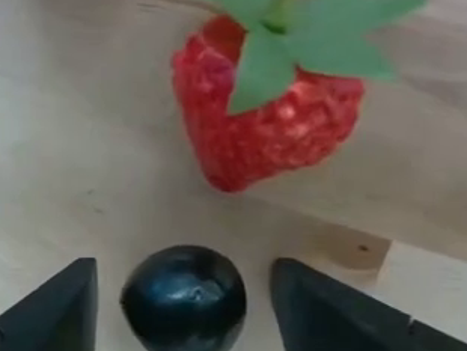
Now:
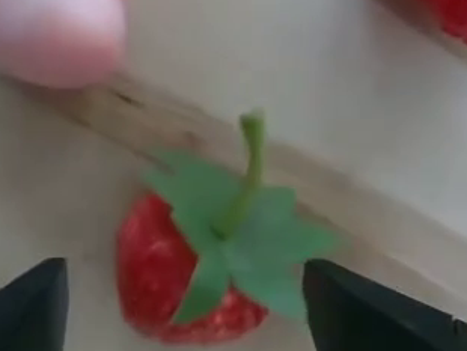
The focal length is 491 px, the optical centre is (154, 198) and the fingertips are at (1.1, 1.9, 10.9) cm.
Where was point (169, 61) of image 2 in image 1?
out of view
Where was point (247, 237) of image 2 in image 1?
[310, 27]
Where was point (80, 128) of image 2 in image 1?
out of view
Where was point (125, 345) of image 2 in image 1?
[218, 217]
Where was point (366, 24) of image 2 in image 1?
out of view
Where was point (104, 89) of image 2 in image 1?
out of view
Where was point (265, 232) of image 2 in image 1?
[332, 17]
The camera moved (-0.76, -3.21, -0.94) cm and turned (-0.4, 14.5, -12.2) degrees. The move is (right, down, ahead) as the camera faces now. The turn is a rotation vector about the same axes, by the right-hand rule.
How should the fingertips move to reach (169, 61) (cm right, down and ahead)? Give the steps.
Same point in image 1: out of view, so can't triangulate
Estimated depth ≈ 10.5 cm
Right of the camera = (x - centre x) * depth / focal length = (169 - 154) * 10.5 / 491 = 0.3 cm
Down from the camera = (y - centre y) * depth / focal length = (61 - 198) * 10.5 / 491 = -2.9 cm
Offset = (right, down, depth) - fingertips = (0.3, -2.9, 10.5) - (1.1, 1.9, 10.9) = (-0.8, -4.8, -0.4) cm
Between the fingers? no
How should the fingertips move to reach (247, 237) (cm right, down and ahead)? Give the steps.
Same point in image 1: (310, 27)
Lens distortion: small
With the camera's turn undone = (310, 27) rotated by (0.4, -14.5, 12.2) degrees = (213, 55)
Shift in y = 55 - 237 = -182 px
Pixels from centre = 55 - 198 = -143 px
Depth = (focal length * move down - pixels from centre * move ahead) / shift = (491 * (-3.21) - (-143) * (-0.94)) / (-182) = (-1576.11 - 134.42) / (-182) = -1710.53 / (-182) = 9.4 cm
Right of the camera = (x - centre x) * depth / focal length = (247 - 154) * 9.4 / 491 = 1.8 cm
Down from the camera = (y - centre y) * depth / focal length = (237 - 198) * 9.4 / 491 = 0.7 cm
Offset = (right, down, depth) - fingertips = (1.8, 0.7, 9.4) - (1.1, 1.9, 10.9) = (0.7, -1.2, -1.5) cm
Between the fingers? maybe
